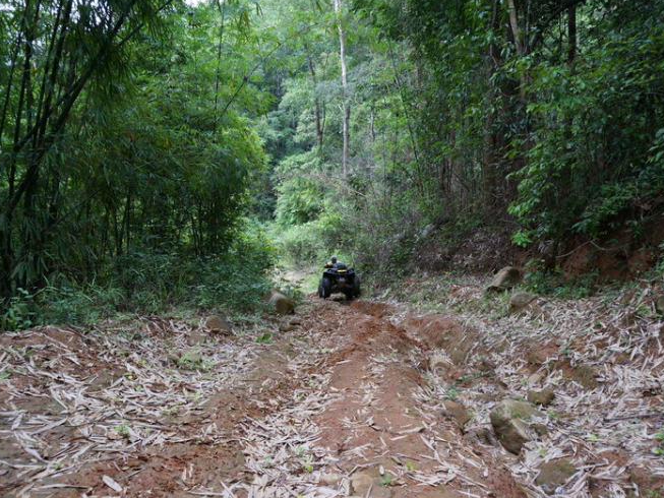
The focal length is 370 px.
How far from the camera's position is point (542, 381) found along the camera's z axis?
3.24 meters

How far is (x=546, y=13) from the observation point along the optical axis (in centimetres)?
538

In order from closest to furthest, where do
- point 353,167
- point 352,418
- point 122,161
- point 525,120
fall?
point 352,418, point 122,161, point 525,120, point 353,167

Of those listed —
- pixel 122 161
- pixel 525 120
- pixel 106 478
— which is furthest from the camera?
pixel 525 120

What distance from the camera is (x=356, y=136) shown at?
52.4 feet

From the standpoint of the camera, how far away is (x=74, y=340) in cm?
303

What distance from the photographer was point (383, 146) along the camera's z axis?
11466mm

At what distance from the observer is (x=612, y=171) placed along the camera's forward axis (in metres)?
4.22

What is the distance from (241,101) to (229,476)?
19.6 feet

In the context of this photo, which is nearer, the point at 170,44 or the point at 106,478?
the point at 106,478

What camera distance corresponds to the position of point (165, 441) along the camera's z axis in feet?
7.23

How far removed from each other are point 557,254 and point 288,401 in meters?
3.86

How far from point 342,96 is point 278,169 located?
548 centimetres

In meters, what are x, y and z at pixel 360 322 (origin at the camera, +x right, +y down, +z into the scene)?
(0.47, 1.20, 5.98)

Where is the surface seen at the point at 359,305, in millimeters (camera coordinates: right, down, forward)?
(613, 1260, 8166)

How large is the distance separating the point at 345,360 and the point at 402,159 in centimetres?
763

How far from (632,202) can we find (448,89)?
12.7ft

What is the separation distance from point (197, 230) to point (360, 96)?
8.28m

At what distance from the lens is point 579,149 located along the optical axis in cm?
422

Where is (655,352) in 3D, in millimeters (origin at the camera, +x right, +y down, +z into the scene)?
(2441, 779, 2762)

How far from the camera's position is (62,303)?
3284 mm

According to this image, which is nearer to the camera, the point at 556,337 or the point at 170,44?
the point at 556,337

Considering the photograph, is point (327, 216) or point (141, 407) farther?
point (327, 216)
